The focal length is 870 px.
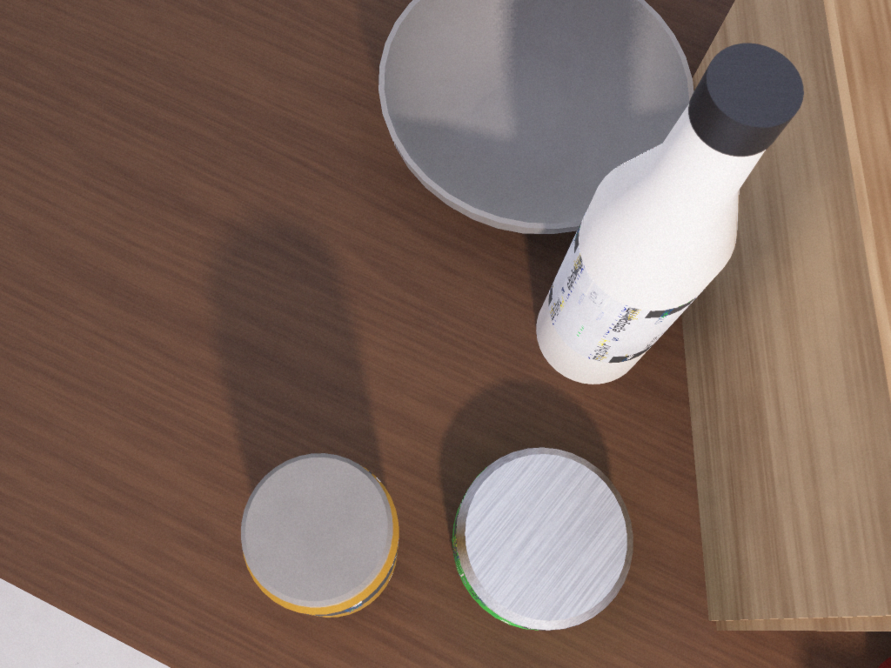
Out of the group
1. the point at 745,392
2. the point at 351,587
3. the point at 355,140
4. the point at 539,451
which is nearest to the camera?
the point at 351,587

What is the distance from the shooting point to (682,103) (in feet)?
1.57

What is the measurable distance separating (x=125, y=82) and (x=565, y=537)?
363mm

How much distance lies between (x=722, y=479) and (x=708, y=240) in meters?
0.15

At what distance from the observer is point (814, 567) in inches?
12.89

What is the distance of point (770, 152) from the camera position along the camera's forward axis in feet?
1.23

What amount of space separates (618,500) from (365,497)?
138mm

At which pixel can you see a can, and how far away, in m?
(542, 539), 0.409 m

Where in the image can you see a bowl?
(528, 102)

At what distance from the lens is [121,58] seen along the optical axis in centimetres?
52.0

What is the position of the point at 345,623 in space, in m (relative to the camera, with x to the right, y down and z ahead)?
(-0.049, 0.141, 0.425)

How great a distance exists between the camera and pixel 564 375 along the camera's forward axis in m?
0.47

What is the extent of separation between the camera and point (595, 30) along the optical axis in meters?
0.52

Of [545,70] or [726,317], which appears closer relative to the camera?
[726,317]

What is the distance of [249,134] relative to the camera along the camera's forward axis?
0.51 meters

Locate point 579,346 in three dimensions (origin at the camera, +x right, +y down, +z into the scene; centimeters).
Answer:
(6.6, 0.6, 42.6)

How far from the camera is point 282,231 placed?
0.49 meters

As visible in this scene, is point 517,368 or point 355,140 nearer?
point 517,368

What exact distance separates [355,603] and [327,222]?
8.92 inches
